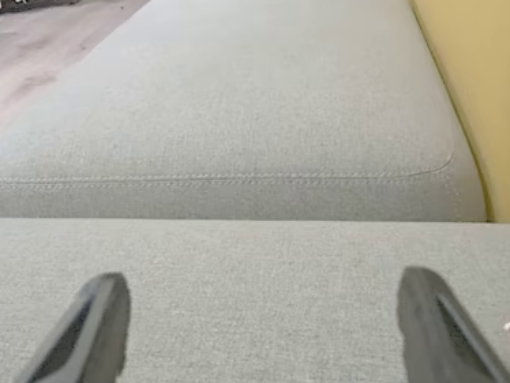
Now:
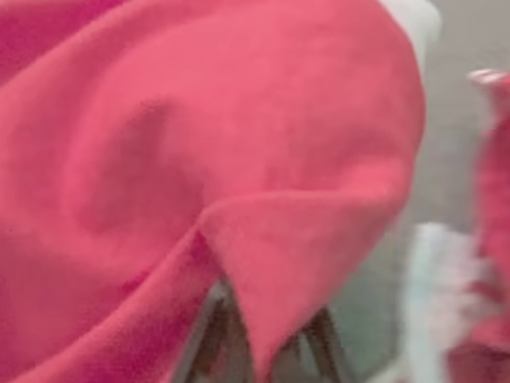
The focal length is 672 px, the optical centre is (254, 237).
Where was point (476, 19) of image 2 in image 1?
[498, 287]
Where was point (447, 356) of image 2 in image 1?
out of view
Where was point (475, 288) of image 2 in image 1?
out of view
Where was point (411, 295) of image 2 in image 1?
out of view
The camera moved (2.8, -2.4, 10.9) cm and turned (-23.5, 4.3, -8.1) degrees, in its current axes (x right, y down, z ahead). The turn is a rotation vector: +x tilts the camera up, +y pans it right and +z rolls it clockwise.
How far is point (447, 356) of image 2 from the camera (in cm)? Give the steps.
Match in image 1: out of view, so can't triangulate
Depth by eye ≈ 15.5 cm
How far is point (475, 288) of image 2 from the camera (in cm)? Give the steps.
Match in image 1: out of view, so can't triangulate
Depth by eye ≈ 16.8 cm
